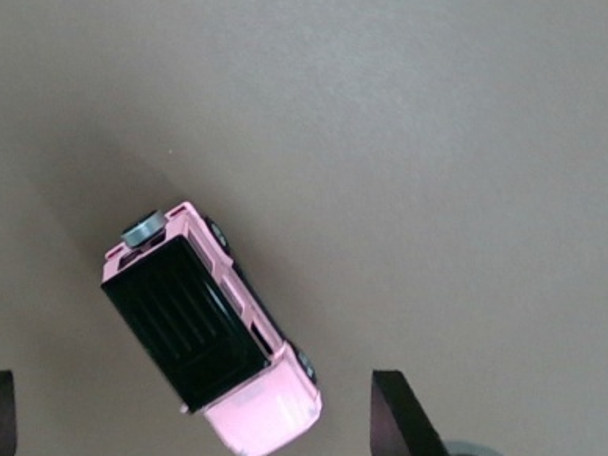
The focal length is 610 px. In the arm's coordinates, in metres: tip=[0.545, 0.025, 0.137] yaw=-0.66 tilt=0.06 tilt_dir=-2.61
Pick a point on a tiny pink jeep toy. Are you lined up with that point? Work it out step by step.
Tiny pink jeep toy: pixel (173, 279)
Going straight down, the gripper lands at: (213, 263)
Offset right in the picture ≈ -0.017 m
Offset up in the picture ≈ -0.004 m
Picture right, in the arm's axes = (cos(yaw), sin(yaw)) = (cos(-0.66), sin(-0.66)) = (0.790, -0.613)
Picture up, in the arm's axes = (-sin(yaw), cos(yaw)) = (0.613, 0.790)
Move = offset right · picture right + offset up · picture up = -0.017 · (0.790, -0.613) + (-0.004) · (0.613, 0.790) = (-0.016, 0.007) m
Target = tip + move = (0.545, 0.025) + (-0.016, 0.007) = (0.529, 0.032) m
Length of the move = √((-0.016)² + 0.007²) = 0.017 m
Lined up (within 0.02 m)? 0.017 < 0.02, so yes
